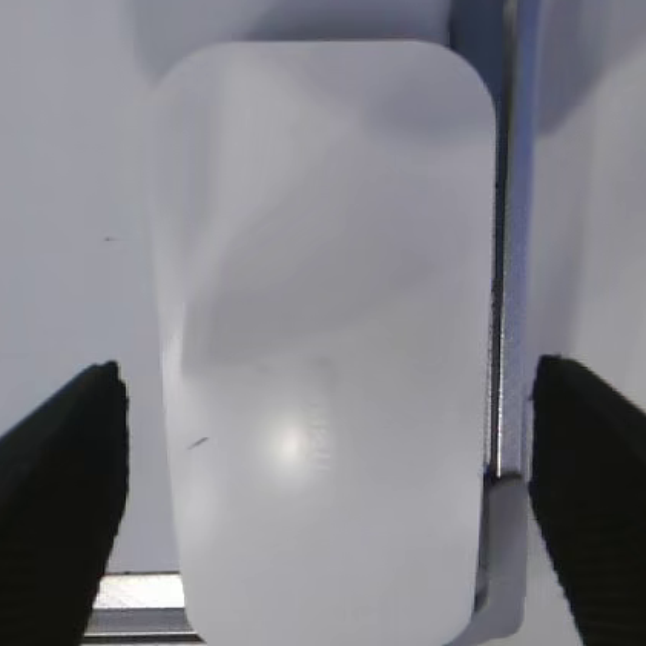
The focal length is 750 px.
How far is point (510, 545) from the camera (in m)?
0.18
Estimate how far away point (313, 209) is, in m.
0.14
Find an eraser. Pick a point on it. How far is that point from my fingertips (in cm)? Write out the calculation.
Where the fingertips would meet: pixel (326, 407), depth ≈ 12.1 cm
Eraser: pixel (323, 326), depth ≈ 14.5 cm
Forward = object depth − fingertip depth = 14.5 − 12.1 = 2.4 cm
Right of the fingertips ≈ -0.1 cm
Down from the fingertips ≈ -1.1 cm
Total distance = √(forward² + right² + down²) = √(2.4² + (-0.1)² + (-1.1)²) = 2.6 cm
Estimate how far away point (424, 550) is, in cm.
16.0
